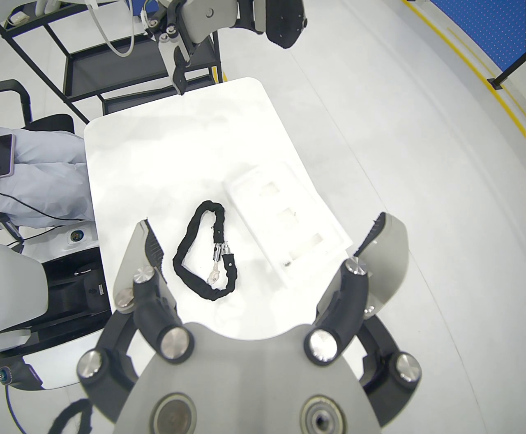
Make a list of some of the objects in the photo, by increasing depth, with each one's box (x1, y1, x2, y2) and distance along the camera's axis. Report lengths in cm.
- black chain lock: [173, 201, 237, 301]; 46.0 cm
- white foam tray: [225, 162, 352, 287]; 49.9 cm
- black office chair: [0, 79, 74, 249]; 74.0 cm
- black metal cart: [0, 3, 223, 124]; 91.2 cm

